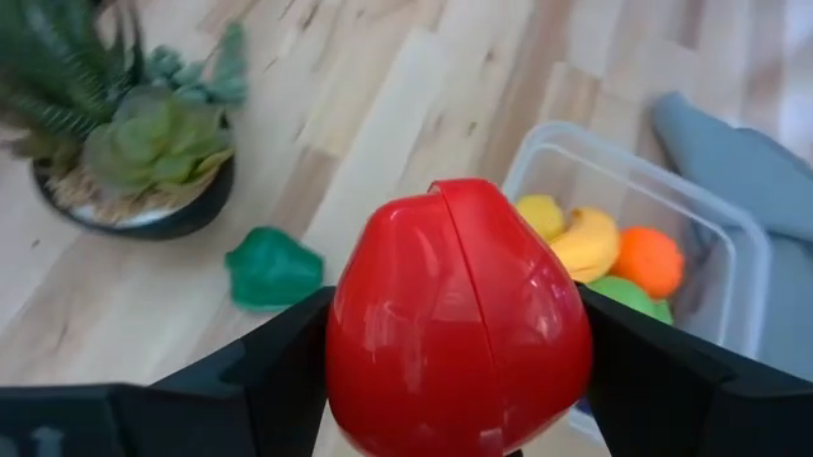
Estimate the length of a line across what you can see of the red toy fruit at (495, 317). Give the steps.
Actual size ≈ 5.3 cm
Opposite edges: (328, 317), (587, 317)
Apparent size = 587 - 328 = 259 px
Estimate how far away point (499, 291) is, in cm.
7.5
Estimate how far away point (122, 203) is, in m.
0.213
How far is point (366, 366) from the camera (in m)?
0.076
